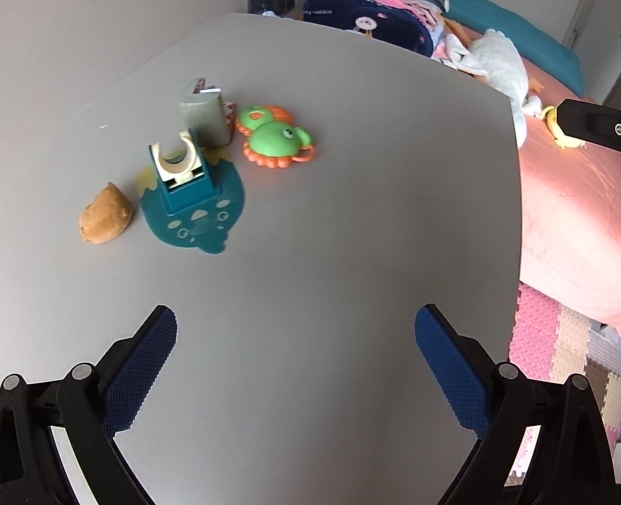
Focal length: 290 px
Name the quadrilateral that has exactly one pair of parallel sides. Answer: A trapezoid (trapezium in British English)
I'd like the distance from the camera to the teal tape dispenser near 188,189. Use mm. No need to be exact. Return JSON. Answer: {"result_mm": 188}
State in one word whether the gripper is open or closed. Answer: Open
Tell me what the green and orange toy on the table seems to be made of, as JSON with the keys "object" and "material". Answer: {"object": "green and orange toy", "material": "plastic"}
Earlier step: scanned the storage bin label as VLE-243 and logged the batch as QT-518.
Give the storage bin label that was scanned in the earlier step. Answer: VLE-243
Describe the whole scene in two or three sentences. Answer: A grey tabletop holds a small group of objects: a tan rounded lump, a teal item with a cream holder on top, a grey object and a green and orange toy. Two black gripper fingers with blue pads reach in from the bottom of the view. Beyond the table are a bed with pink bedding and soft toys, and a floor of pink and beige interlocking mats.
